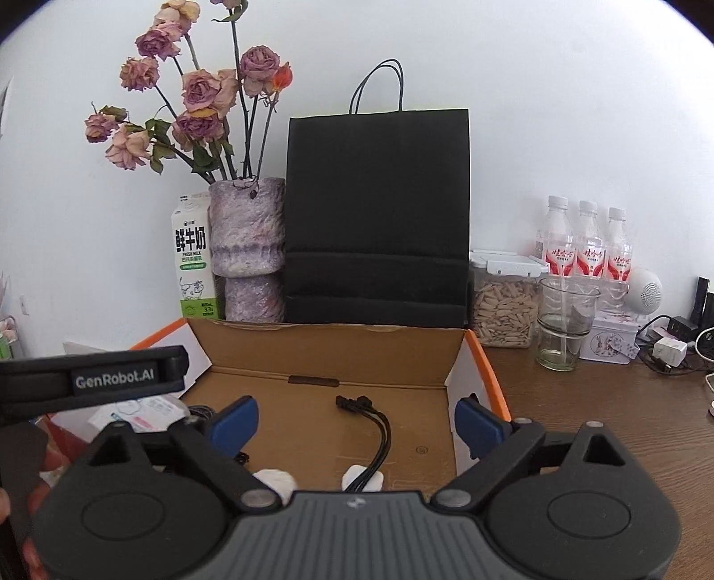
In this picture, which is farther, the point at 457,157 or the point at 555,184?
the point at 555,184

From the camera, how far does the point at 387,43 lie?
1.345 ft

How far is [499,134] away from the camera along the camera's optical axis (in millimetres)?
434

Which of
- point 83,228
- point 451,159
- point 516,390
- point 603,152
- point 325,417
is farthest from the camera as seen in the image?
point 83,228

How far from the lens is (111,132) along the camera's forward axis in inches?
15.15

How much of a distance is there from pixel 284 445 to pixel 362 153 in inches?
14.27

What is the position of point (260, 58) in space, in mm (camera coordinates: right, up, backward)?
(-124, 335, -308)

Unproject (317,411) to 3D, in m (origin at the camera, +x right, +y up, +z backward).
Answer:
(-0.039, -0.086, -0.313)

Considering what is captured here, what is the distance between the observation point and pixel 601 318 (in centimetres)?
37.5

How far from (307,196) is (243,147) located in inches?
5.41

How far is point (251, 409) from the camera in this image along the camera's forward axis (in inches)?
4.79

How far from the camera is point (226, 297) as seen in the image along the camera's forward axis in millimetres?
515

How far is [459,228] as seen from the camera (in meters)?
0.390

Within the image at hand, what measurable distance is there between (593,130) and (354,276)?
489 millimetres

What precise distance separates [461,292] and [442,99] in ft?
1.043

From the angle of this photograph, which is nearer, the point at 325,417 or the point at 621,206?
the point at 325,417

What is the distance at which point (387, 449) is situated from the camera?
25.6 cm

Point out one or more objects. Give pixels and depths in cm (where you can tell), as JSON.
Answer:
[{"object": "glass", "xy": [564, 321]}, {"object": "seed jar", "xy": [504, 307], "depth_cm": 42.1}, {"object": "box", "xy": [330, 348], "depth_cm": 34.7}, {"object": "white speaker", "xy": [644, 290]}, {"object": "black cable", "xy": [387, 437]}]
